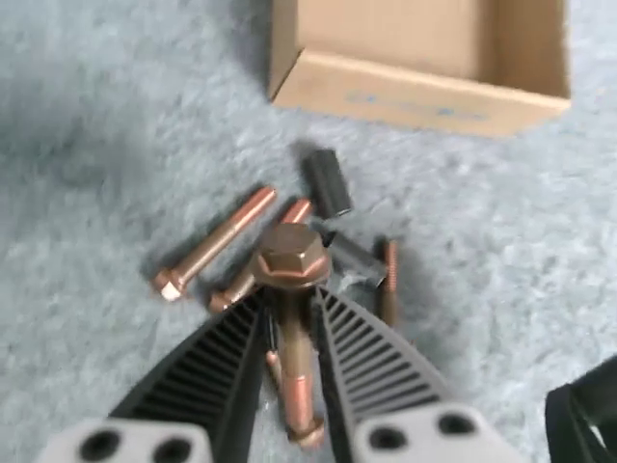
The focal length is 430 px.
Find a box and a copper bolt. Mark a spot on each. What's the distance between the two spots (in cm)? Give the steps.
Box: at (468, 67), depth ≈ 28.0 cm
Copper bolt: at (170, 282), depth ≈ 19.8 cm
Offset in the image plane ≈ 20.9 cm
Depth offset = 28.0 − 19.8 = 8.2 cm
Total distance = √(offset in the image plane² + depth offset²) = √(20.9² + 8.2²) = 22.5 cm
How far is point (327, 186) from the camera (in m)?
0.227
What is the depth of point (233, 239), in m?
0.217
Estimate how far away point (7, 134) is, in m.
0.196
